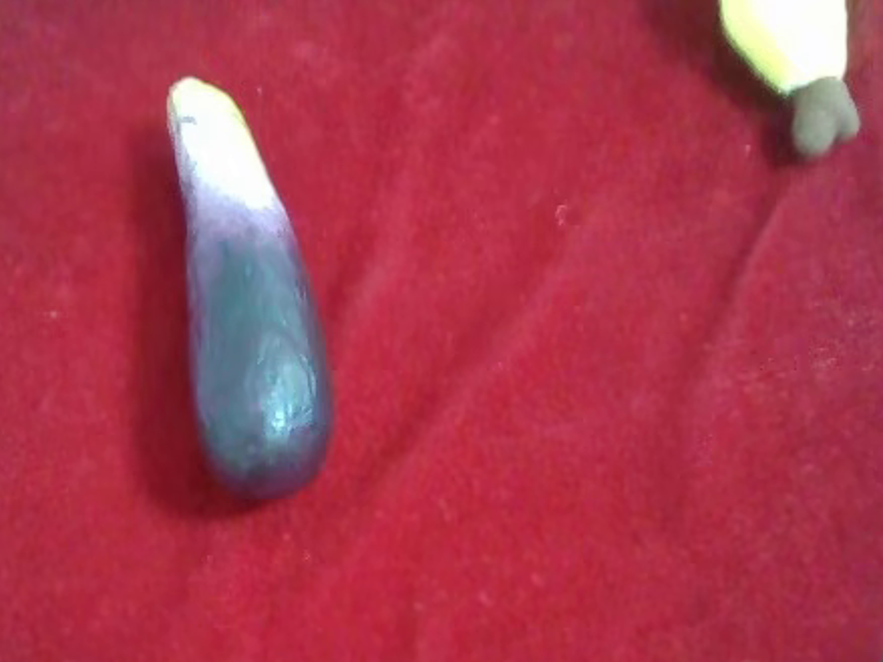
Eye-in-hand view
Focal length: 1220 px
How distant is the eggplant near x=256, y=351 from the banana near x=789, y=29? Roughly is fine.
236 millimetres.

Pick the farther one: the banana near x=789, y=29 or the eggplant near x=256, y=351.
The banana.

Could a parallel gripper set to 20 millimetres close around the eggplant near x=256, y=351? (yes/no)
No.

